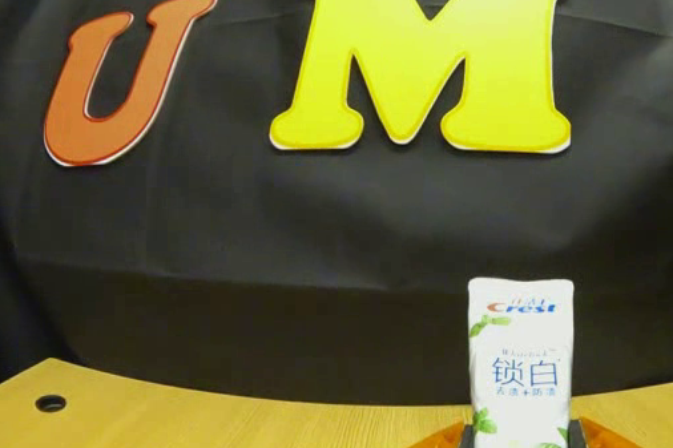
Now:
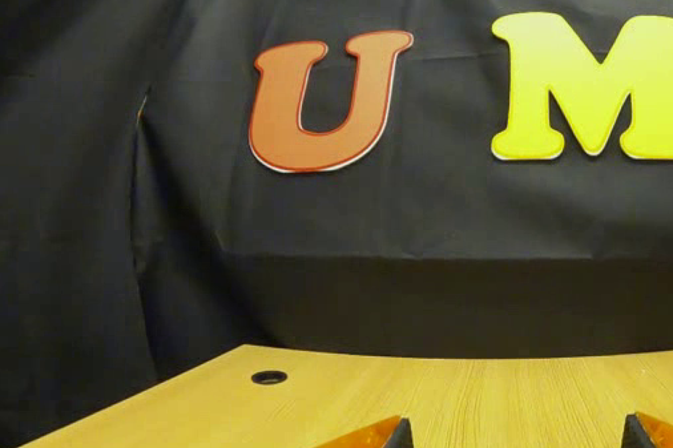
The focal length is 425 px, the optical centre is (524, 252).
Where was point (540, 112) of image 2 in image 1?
[337, 85]
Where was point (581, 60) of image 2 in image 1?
[405, 16]
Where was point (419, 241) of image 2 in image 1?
[182, 256]
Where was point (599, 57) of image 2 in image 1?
[429, 12]
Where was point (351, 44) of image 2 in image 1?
[154, 12]
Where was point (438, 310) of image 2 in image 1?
[210, 342]
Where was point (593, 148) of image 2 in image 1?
[403, 134]
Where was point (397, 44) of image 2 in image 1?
[197, 8]
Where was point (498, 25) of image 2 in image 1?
out of view
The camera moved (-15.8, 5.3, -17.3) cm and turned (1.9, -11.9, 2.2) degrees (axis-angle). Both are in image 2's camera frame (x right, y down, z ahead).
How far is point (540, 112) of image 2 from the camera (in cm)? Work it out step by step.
Match in image 1: (337, 85)
Lens distortion: too large to triangulate
Depth ≈ 63.7 cm
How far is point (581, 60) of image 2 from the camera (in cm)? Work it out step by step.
Match in image 1: (405, 16)
Lens distortion: too large to triangulate
Depth ≈ 63.7 cm
